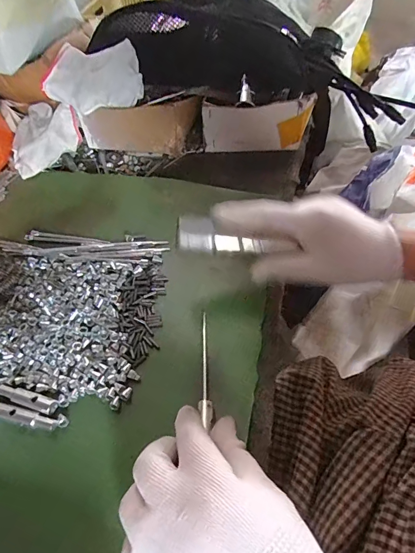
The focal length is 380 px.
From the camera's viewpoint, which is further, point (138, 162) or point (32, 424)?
point (138, 162)

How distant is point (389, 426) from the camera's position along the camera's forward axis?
380 millimetres

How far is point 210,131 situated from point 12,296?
0.294m

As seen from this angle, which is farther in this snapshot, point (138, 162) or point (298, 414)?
point (138, 162)

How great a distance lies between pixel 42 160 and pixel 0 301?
19.1cm

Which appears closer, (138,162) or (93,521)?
(93,521)

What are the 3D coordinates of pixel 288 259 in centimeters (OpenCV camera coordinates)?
(6.7, -1.5, 31.1)

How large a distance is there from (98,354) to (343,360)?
483 millimetres

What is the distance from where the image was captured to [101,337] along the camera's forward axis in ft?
1.062

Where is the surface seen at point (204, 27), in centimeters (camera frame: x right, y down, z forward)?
(-0.4, -28.9, 43.7)

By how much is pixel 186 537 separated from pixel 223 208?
229 mm

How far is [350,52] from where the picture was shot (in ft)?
2.528

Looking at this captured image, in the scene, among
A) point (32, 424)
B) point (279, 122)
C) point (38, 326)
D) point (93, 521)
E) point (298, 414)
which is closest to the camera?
point (93, 521)

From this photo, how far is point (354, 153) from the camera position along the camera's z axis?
662mm

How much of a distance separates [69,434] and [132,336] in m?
0.088

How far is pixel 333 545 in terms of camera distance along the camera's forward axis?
1.054 feet

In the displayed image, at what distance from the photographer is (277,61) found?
0.442 m

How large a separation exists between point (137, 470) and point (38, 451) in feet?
0.330

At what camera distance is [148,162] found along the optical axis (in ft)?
1.584

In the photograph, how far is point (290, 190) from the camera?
43.5 cm

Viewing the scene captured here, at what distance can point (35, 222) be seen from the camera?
0.423 m

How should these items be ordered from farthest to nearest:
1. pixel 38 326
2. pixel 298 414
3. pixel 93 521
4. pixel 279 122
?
pixel 279 122 → pixel 298 414 → pixel 38 326 → pixel 93 521

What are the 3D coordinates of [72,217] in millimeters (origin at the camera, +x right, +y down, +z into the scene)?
(-152, -67, 421)
